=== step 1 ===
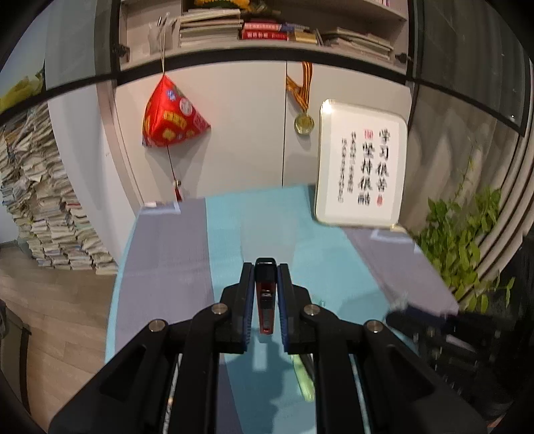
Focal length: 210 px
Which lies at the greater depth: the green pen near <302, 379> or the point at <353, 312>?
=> point at <353, 312>
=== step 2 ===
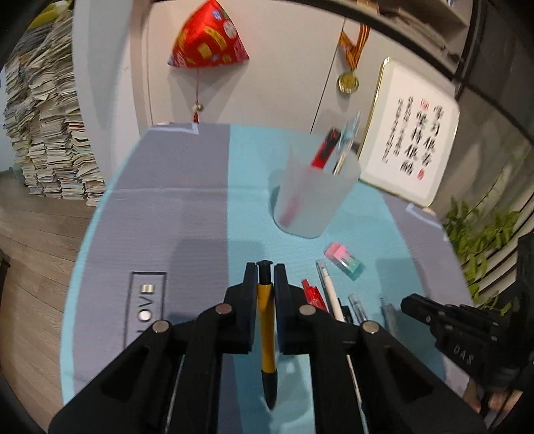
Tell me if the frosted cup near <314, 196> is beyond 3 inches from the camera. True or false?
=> true
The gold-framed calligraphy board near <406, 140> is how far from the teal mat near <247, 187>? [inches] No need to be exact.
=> 11
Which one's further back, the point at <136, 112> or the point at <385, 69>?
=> point at <136, 112>
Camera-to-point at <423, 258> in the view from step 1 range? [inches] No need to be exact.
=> 13
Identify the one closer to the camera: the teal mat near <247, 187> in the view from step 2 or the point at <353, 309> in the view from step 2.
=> point at <353, 309> in the view from step 2
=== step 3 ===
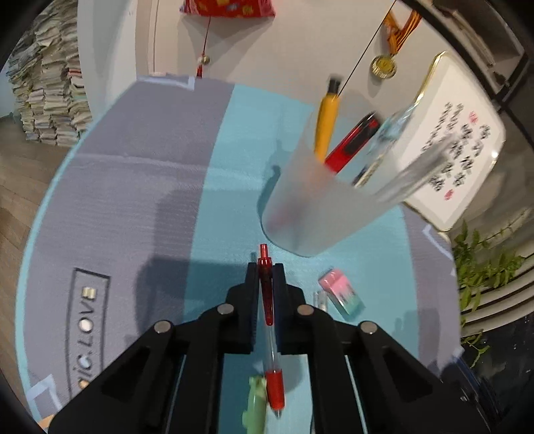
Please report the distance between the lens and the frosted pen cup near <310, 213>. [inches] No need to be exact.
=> 5
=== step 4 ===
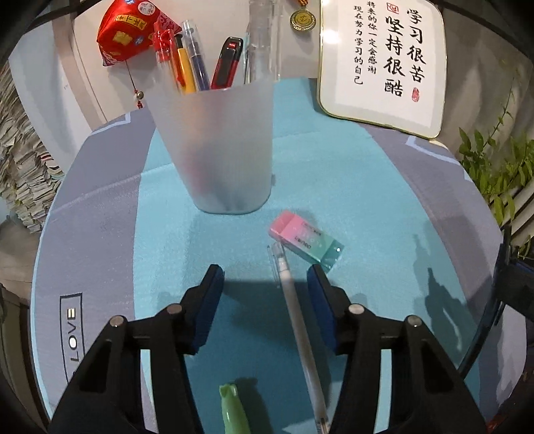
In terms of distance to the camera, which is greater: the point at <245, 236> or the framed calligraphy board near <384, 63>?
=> framed calligraphy board near <384, 63>
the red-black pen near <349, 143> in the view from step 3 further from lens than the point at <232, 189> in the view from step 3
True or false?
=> false
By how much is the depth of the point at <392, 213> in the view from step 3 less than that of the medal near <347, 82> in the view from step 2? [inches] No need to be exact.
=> 9
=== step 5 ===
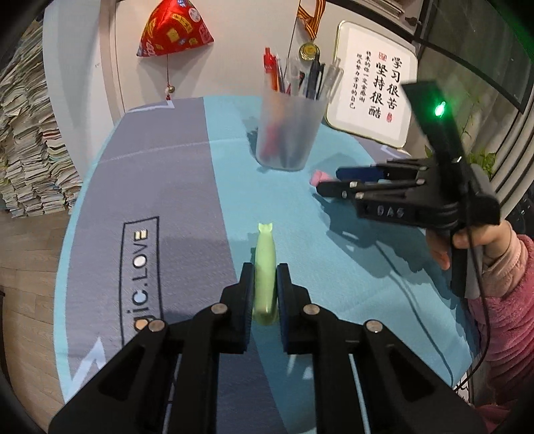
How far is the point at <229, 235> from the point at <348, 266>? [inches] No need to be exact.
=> 4
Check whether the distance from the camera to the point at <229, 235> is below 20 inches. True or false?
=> true
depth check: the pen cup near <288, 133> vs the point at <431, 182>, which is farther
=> pen cup near <288, 133>
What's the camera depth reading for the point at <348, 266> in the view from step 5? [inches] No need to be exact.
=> 7
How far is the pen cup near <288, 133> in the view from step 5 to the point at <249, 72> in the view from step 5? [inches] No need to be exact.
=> 18
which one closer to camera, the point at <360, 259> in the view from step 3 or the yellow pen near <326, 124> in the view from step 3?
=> yellow pen near <326, 124> in the view from step 3
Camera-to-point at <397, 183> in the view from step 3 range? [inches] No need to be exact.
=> 4
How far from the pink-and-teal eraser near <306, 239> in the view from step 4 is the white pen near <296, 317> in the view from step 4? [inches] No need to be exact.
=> 2
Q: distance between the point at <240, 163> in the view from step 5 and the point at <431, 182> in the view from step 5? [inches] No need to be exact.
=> 8
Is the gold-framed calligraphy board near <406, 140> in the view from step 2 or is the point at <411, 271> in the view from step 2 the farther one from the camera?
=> gold-framed calligraphy board near <406, 140> in the view from step 2
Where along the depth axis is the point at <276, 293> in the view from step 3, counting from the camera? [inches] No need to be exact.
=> 4
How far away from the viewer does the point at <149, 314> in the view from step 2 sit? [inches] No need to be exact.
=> 6
